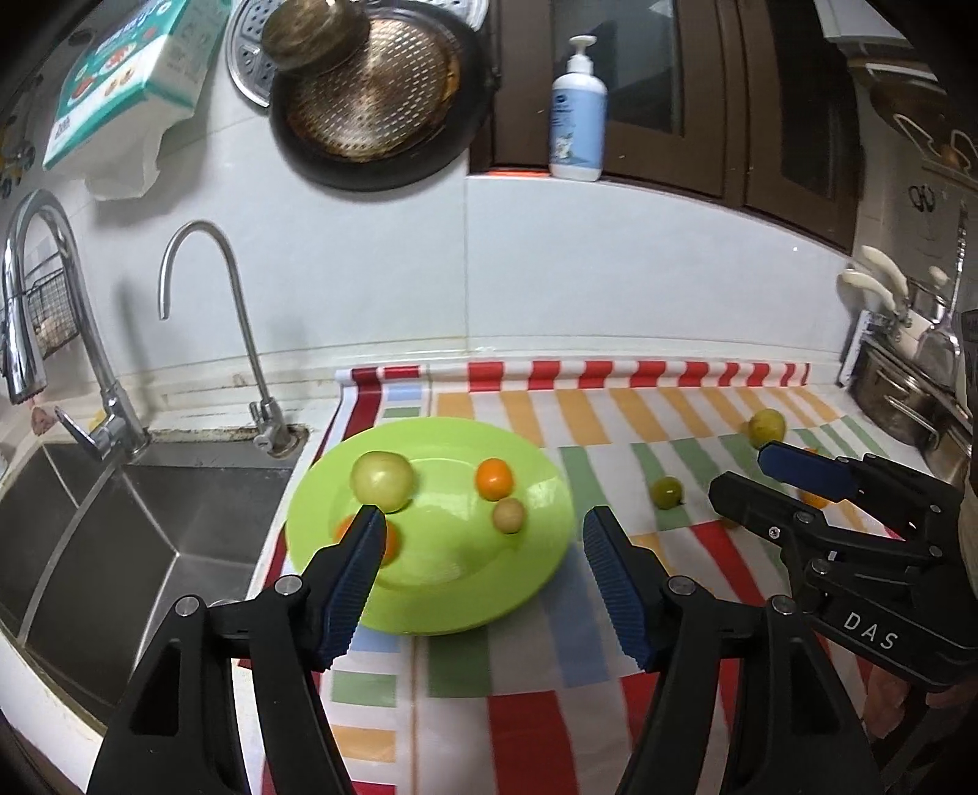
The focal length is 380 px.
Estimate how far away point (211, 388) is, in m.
0.420
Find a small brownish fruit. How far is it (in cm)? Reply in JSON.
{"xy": [509, 515], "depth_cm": 26.2}
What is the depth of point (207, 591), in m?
0.224
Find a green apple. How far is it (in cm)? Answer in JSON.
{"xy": [382, 480], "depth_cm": 26.5}
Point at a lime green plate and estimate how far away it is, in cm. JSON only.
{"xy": [538, 539], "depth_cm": 25.5}
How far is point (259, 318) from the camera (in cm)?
39.3
